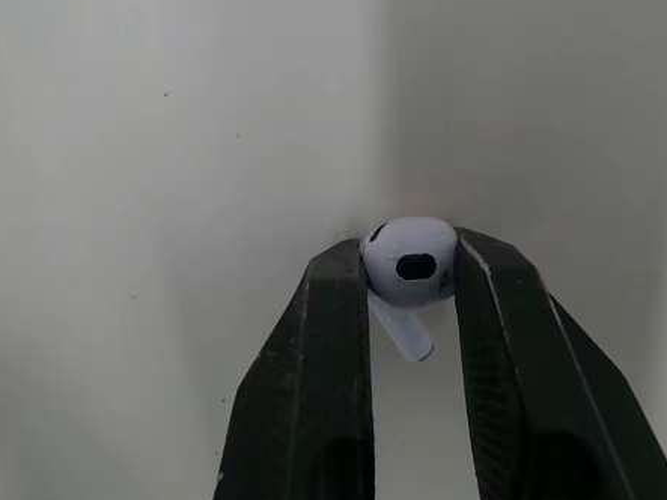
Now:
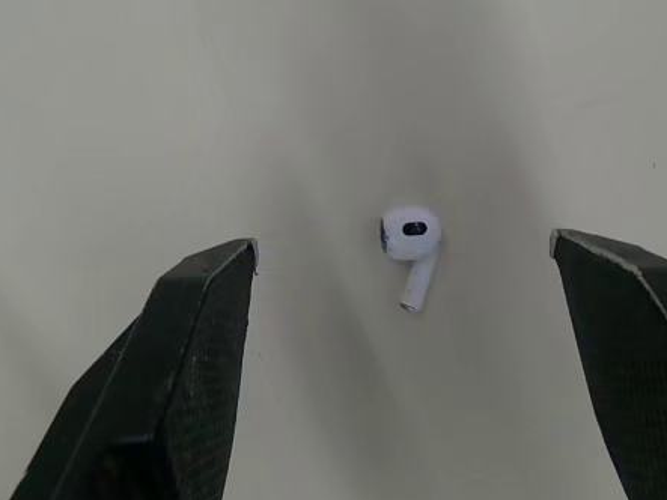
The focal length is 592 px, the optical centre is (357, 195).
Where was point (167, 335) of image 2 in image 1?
on the gripper
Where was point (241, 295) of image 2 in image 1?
on the gripper
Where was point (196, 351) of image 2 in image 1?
on the gripper
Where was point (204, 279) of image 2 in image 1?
on the gripper
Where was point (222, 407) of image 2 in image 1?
on the gripper
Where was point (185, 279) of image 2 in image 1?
on the gripper
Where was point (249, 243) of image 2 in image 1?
on the gripper
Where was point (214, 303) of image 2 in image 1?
on the gripper
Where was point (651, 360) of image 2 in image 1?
on the gripper
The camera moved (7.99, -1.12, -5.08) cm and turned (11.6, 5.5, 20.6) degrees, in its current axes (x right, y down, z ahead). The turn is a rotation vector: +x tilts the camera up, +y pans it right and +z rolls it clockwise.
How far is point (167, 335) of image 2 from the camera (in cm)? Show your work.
Match in image 1: it moves with the camera, so can't triangulate
Depth ≈ 6.8 cm
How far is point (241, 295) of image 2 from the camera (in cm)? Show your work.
Match in image 1: it moves with the camera, so can't triangulate
Depth ≈ 9.4 cm
